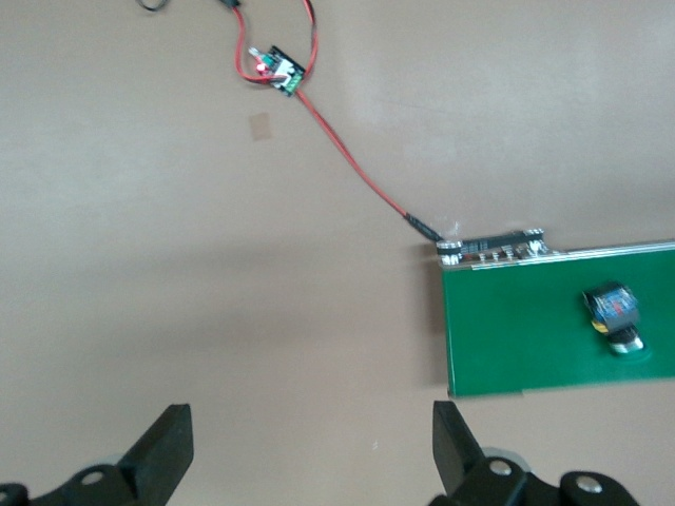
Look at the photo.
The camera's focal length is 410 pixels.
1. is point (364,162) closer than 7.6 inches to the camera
no
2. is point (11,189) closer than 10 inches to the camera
no
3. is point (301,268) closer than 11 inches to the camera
no
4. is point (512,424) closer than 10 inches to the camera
no
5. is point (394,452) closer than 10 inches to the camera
no
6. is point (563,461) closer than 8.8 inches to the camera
no
